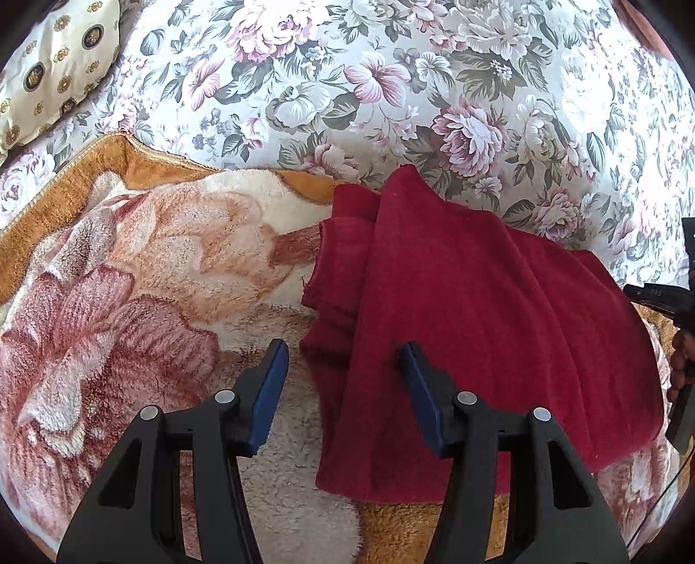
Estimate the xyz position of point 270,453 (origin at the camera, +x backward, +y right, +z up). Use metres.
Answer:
(-0.109, -0.036, -0.083)

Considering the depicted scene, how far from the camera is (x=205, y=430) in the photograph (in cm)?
5.9

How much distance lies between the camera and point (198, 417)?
0.206 ft

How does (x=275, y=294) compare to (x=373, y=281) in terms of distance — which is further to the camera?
(x=275, y=294)

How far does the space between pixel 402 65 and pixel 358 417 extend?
296 mm

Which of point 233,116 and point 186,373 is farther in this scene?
point 233,116

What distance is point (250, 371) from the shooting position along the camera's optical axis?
0.09 m

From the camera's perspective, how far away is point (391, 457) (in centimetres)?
9.1

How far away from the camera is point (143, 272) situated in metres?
0.16

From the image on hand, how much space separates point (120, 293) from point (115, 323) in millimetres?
29

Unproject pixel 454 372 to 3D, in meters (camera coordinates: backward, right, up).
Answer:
(-0.119, 0.054, -0.044)

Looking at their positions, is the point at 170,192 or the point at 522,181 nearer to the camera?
the point at 170,192

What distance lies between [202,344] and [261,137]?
229 millimetres

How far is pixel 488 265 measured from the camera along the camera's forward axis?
0.610 ft

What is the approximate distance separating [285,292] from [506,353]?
0.466 feet

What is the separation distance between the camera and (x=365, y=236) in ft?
0.54

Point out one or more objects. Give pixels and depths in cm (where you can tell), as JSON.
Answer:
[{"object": "plush blanket", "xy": [130, 304], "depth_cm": 13.4}, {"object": "floral bedspread", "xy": [391, 87], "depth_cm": 21.0}, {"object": "patterned cushion", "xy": [52, 65]}]

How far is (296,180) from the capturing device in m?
0.24
